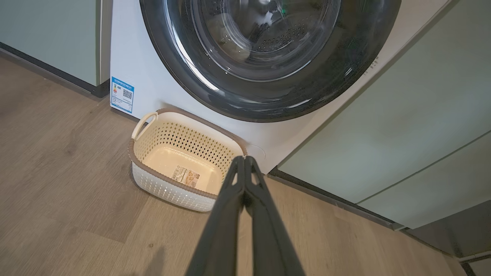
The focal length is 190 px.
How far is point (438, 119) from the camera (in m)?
0.475
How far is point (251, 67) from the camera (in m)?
0.464
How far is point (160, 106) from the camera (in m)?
0.578
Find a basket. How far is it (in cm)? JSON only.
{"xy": [183, 150], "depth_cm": 64.0}
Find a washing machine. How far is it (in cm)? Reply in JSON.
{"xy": [259, 63], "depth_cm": 45.4}
